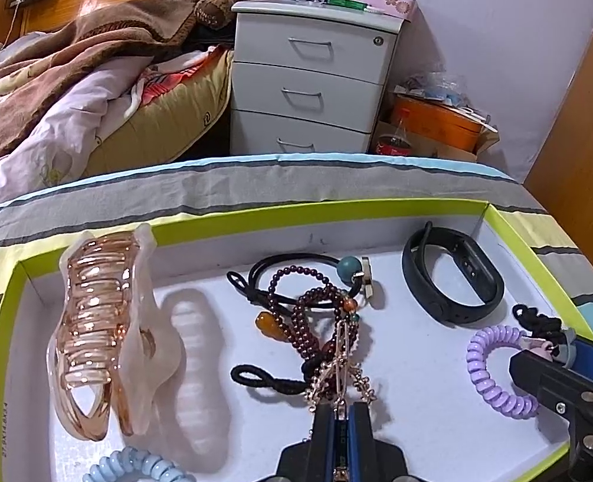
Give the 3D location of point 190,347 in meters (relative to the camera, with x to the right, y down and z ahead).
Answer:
(-0.047, 0.045, 0.150)

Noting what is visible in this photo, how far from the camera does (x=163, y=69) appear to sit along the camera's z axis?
77.2 cm

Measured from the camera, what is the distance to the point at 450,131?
3.378 feet

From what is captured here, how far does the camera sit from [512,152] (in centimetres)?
119.8

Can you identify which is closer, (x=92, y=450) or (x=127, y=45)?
(x=92, y=450)

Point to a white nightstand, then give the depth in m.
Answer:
[309, 79], 0.845 m

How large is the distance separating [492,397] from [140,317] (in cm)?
15.1

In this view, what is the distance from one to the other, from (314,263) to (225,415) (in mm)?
95

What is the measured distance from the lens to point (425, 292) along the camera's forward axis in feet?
0.574

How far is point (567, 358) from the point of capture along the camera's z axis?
0.420 ft

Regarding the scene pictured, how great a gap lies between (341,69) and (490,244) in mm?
729

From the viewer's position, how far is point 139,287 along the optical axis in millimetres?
117

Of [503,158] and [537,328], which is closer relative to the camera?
[537,328]

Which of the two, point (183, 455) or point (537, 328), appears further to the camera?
point (537, 328)

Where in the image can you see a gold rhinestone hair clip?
(338,380)

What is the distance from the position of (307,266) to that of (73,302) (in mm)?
119

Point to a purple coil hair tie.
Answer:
(492, 368)

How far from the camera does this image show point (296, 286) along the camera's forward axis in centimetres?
18.1

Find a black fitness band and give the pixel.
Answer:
[448, 280]

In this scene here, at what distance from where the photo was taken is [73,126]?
47.6 centimetres

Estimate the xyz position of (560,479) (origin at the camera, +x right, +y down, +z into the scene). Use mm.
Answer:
(124, 106, 109)
